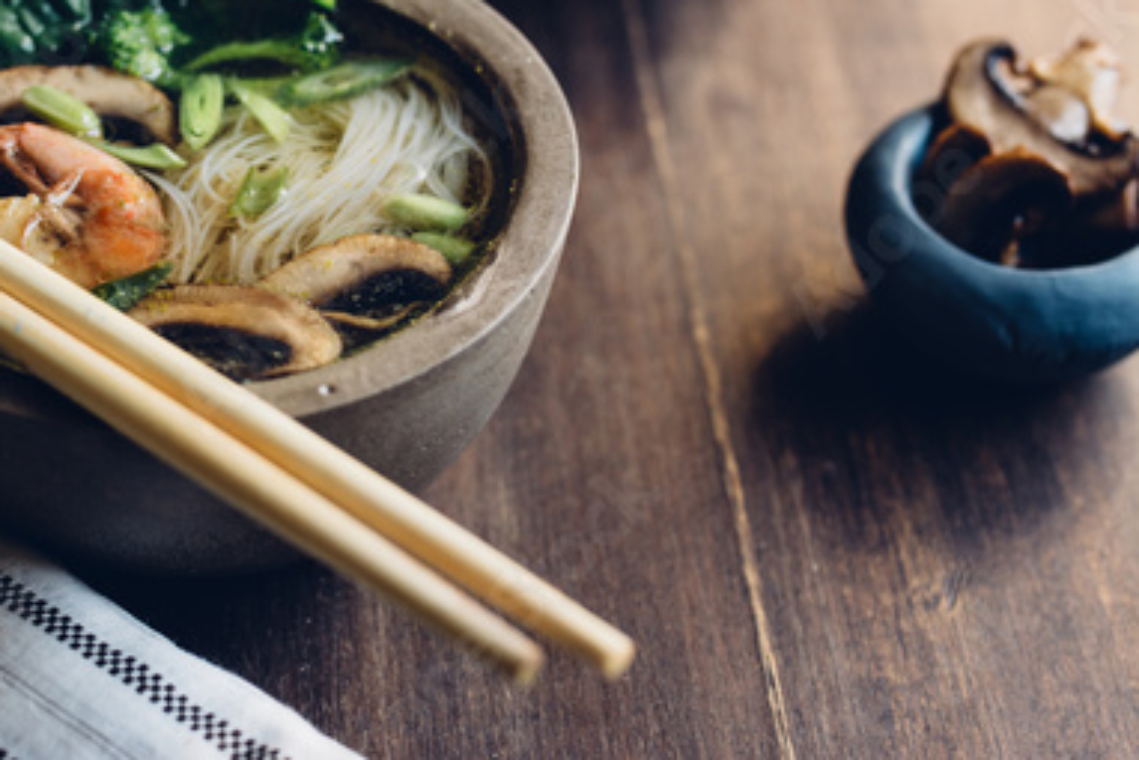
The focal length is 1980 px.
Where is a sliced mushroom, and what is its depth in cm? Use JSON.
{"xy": [73, 81], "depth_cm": 40.6}
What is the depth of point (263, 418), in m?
0.33
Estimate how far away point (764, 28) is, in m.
0.54
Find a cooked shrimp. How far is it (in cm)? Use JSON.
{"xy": [58, 201], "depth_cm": 38.0}
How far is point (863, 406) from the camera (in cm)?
44.0
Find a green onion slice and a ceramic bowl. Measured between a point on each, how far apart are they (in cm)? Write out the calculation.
Green onion slice: pixel (344, 81), depth ~ 41.6 cm
Ceramic bowl: pixel (338, 397), depth ~ 34.0 cm
Gap in the image plane ~ 6.1 cm
Depth gap = 41.6 - 34.0 = 7.6 cm
Total distance = sqrt(gap in the image plane**2 + depth gap**2) = sqrt(6.1**2 + 7.6**2) = 9.7 cm
